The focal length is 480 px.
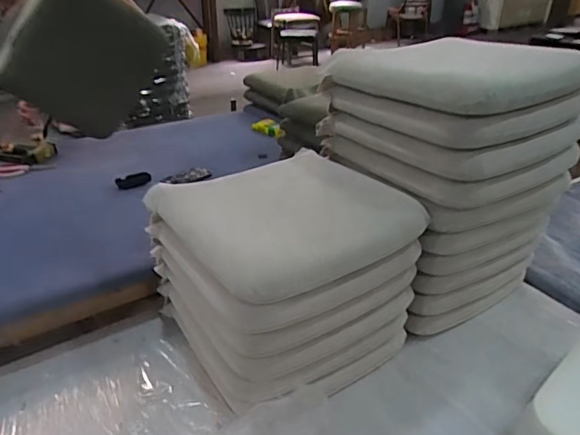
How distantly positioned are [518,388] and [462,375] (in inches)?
4.50

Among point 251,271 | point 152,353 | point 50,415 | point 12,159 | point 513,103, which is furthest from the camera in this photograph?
point 12,159

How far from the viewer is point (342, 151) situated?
45.55 inches

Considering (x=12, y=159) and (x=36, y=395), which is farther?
(x=12, y=159)

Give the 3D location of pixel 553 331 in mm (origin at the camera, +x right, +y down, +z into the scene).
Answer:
(598, 260, 1088)

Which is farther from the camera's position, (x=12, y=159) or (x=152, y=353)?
(x=12, y=159)

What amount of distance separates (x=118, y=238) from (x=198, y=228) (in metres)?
0.47

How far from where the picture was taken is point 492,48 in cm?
107.2

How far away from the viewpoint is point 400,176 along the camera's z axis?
1.04 metres

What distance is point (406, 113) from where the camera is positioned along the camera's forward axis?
967 mm

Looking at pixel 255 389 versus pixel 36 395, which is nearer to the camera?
pixel 255 389

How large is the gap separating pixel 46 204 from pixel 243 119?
0.91 m

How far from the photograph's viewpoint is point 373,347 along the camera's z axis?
102.5 cm

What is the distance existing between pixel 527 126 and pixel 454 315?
0.48 metres

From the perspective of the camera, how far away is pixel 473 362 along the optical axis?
1.08 m

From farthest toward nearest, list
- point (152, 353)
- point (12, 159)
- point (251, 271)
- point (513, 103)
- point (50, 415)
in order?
1. point (12, 159)
2. point (152, 353)
3. point (50, 415)
4. point (513, 103)
5. point (251, 271)

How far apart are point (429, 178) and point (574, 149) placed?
0.35 m

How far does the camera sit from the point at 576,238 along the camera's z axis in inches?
57.76

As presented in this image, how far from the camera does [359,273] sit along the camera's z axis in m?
0.88

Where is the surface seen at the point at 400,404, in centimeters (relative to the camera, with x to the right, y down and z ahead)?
(23.5, 39.5, 100.9)

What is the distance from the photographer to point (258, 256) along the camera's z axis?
740 millimetres

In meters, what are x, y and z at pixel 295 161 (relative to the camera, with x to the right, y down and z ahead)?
(0.013, -0.135, 1.151)

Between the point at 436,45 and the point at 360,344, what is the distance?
72.4 centimetres
